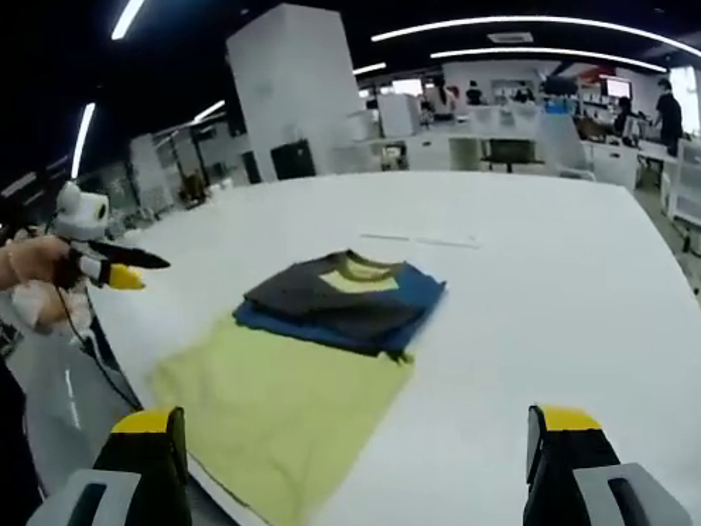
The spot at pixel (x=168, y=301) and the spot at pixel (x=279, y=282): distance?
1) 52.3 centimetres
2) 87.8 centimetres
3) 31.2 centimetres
3) 31.2 centimetres
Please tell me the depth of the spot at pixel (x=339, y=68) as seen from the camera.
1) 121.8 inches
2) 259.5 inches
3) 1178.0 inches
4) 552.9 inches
1) 121.8 inches
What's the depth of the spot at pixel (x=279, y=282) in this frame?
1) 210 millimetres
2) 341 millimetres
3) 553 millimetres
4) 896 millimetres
3) 553 millimetres
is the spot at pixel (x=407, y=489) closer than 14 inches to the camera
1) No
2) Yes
2) Yes
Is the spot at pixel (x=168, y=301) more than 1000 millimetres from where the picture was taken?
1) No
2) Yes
1) No
